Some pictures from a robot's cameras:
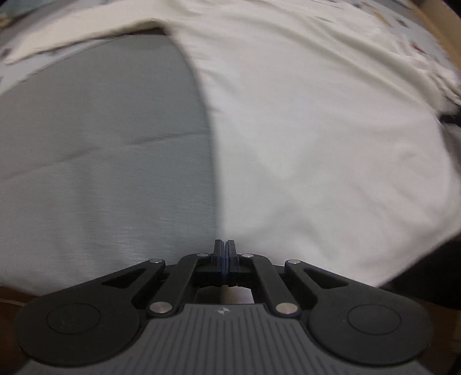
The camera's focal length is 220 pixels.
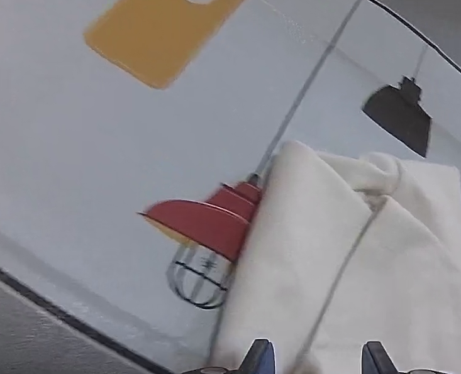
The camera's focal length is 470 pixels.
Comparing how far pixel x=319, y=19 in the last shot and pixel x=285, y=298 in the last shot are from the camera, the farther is pixel x=319, y=19 in the last shot.
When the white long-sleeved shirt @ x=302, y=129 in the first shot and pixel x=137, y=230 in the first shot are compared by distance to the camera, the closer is pixel x=137, y=230 in the first shot.
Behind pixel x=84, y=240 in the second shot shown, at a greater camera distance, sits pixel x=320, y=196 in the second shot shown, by 36 millimetres.
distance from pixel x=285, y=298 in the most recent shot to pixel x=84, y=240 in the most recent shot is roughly 101 millimetres
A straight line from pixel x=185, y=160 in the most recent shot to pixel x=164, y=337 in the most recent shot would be 90 millimetres long.
